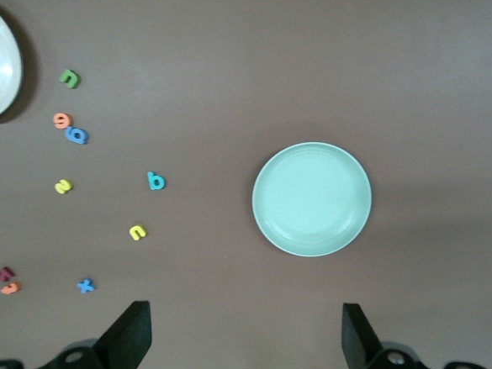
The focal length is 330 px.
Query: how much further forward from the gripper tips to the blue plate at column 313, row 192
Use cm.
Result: 40 cm
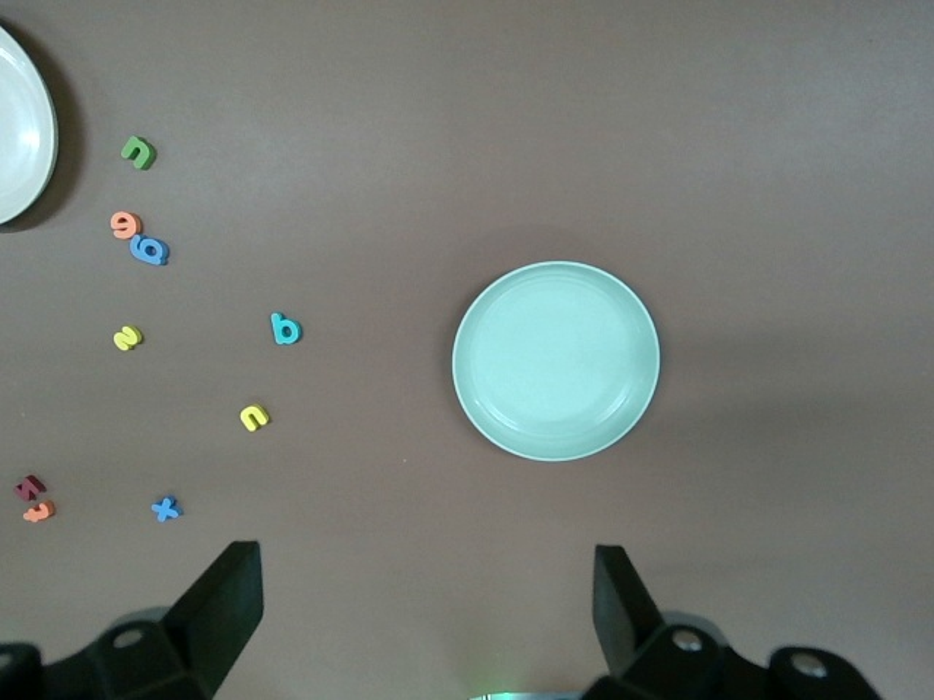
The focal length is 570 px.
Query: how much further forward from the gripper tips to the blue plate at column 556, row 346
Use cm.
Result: 40 cm
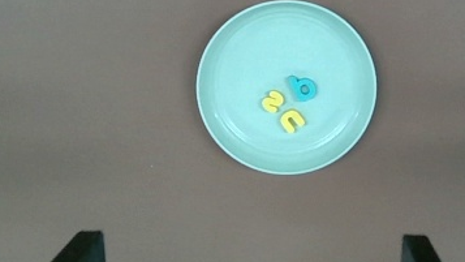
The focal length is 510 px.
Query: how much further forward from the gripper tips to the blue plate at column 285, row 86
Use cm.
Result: 41 cm
